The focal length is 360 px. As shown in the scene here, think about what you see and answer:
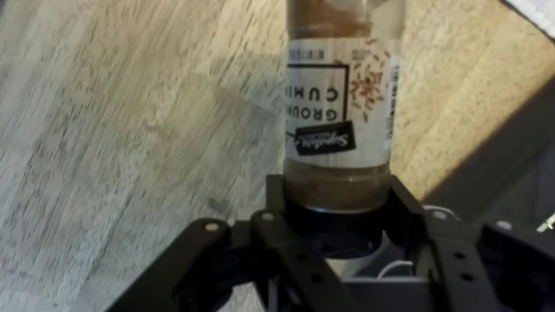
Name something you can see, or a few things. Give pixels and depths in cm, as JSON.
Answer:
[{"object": "spice bottle", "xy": [343, 96], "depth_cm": 13.0}]

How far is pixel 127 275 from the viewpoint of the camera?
28.7 cm

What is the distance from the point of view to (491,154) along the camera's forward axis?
12.01 inches

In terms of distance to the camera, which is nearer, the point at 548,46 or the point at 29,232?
the point at 29,232

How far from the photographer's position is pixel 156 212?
0.272 m

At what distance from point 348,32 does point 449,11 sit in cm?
18.7

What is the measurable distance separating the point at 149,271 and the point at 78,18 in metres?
0.183

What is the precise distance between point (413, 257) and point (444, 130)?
0.200 metres

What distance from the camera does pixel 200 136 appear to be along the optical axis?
258 millimetres

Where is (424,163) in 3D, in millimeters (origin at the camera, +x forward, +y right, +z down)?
(311, 123, 6)

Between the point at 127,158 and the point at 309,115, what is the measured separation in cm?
16.5

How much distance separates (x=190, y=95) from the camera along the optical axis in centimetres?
24.5

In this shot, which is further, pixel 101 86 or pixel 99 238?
pixel 99 238

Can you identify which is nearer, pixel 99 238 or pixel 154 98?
pixel 154 98

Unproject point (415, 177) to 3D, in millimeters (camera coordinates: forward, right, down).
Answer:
(314, 117, 19)

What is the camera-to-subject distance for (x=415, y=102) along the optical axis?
288 mm

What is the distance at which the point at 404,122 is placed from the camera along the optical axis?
0.293m

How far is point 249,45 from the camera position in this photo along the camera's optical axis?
24.3 cm
